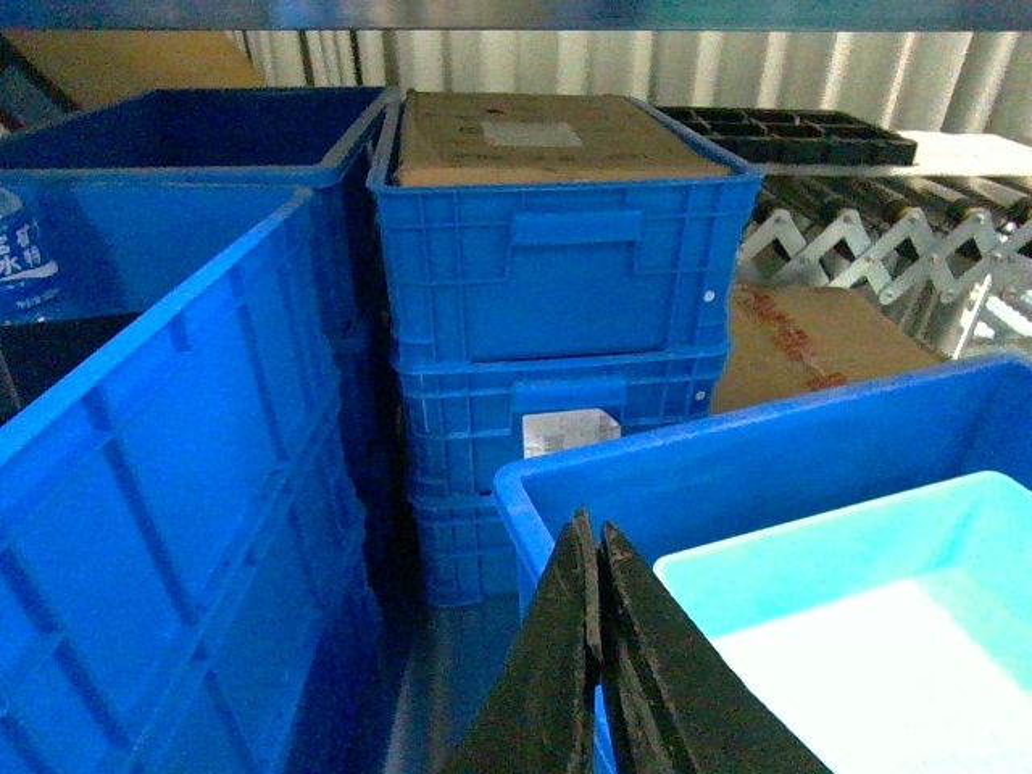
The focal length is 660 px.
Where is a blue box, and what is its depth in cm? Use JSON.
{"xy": [560, 270], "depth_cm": 54.6}
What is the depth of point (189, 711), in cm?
33.3
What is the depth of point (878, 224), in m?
1.081
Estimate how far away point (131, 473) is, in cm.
27.9
